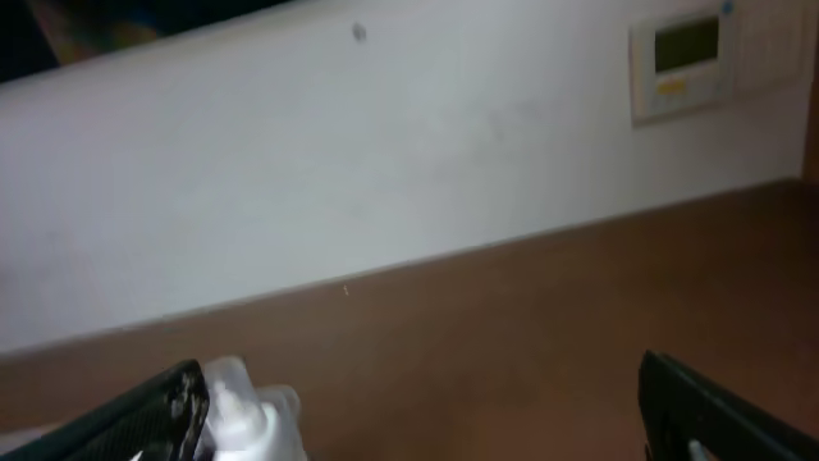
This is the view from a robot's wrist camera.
To grasp the white bottle, the jaws have to slide left.
Looking down the gripper's axis, the fingertips are behind the white bottle by ten centimetres.
Measured in the wrist cam image, the white bottle's vertical distance from the end effector's aim line is thirteen centimetres down.
